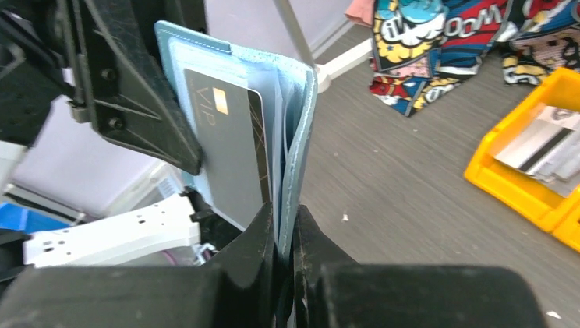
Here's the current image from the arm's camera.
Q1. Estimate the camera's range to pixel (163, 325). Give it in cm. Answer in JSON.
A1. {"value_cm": 3.0}

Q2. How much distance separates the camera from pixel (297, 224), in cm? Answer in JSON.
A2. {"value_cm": 11.1}

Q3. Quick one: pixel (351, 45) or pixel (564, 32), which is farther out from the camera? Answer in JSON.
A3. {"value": "pixel (351, 45)"}

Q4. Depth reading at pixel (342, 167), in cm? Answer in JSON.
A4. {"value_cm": 58.1}

